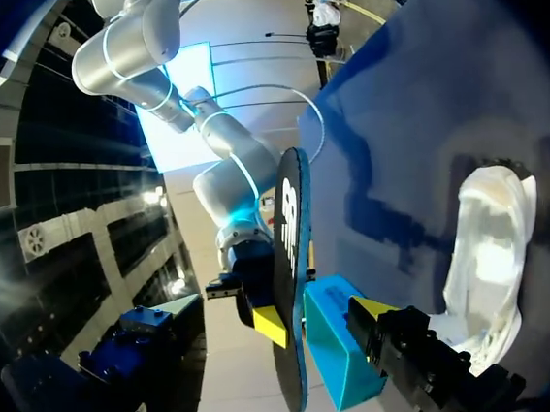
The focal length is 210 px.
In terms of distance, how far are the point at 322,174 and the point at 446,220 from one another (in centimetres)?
53.1

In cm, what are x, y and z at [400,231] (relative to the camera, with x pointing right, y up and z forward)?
(25.1, -4.7, 35.6)

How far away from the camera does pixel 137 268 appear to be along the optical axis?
157.03 inches

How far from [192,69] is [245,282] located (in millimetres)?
1559

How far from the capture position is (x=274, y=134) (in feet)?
6.663

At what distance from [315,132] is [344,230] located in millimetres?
376

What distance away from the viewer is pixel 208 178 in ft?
1.182

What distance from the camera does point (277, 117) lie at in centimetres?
200.2

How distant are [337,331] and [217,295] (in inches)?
12.84

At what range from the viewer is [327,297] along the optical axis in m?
0.546

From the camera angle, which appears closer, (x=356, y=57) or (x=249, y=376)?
(x=356, y=57)

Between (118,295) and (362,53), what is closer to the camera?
(362,53)

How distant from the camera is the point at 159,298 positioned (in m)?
4.624

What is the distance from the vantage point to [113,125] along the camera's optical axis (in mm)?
3385

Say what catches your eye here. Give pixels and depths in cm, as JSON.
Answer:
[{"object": "insole", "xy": [290, 274], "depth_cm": 12.4}]

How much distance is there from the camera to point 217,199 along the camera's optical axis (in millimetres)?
362

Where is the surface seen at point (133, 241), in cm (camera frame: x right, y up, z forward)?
(-340.7, -79.6, 402.8)

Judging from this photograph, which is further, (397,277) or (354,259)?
(354,259)
